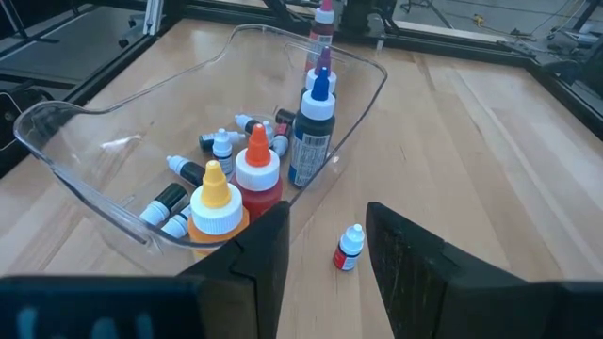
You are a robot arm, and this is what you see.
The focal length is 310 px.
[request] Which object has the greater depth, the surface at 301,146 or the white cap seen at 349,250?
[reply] The surface at 301,146.
